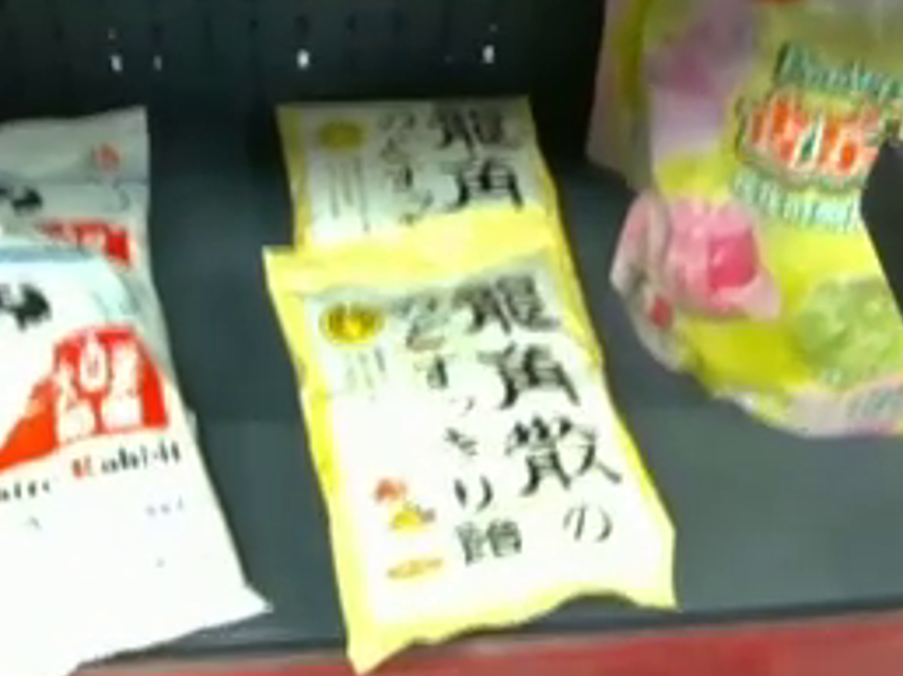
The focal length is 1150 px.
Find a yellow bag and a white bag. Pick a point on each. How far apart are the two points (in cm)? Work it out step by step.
Yellow bag: pixel (470, 397), depth ≈ 39.5 cm
White bag: pixel (50, 415), depth ≈ 36.1 cm
Difference in the image plane ≈ 13.5 cm
Depth difference = 39.5 - 36.1 = 3.4 cm
Straight-line distance = √(difference in the image plane² + depth difference²) = √(13.5² + 3.4²) = 13.9 cm
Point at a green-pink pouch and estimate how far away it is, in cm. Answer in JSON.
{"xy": [803, 64], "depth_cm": 35.6}
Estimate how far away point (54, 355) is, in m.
0.37
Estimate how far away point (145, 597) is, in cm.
34.4
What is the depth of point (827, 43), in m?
0.35
